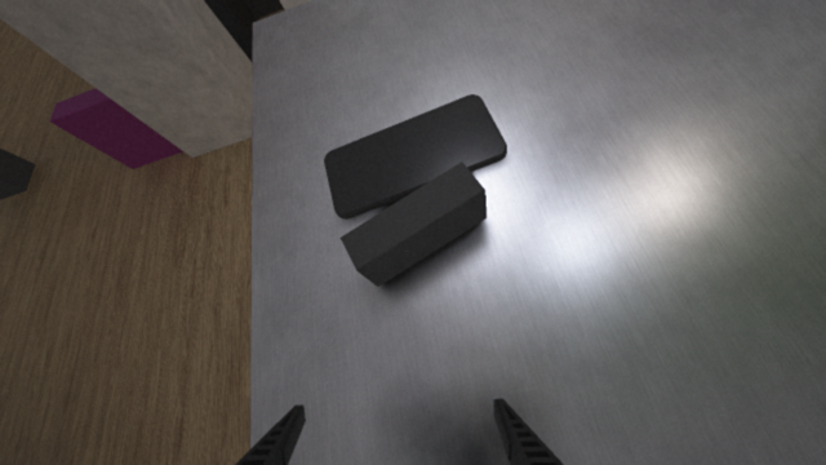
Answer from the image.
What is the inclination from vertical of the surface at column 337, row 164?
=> approx. 90 deg
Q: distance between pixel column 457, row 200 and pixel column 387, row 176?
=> approx. 89 mm
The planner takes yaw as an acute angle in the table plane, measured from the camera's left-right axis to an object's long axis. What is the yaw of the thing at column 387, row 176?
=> approx. 17 deg
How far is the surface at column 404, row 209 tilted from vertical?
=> approx. 90 deg
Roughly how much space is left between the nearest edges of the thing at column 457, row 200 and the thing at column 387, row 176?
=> approx. 16 mm
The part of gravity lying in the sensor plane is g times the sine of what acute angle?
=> approx. 26 deg
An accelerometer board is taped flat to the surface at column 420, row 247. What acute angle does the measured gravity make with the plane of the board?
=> approx. 0 deg
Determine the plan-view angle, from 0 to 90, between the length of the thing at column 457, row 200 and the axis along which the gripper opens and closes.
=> approx. 28 deg
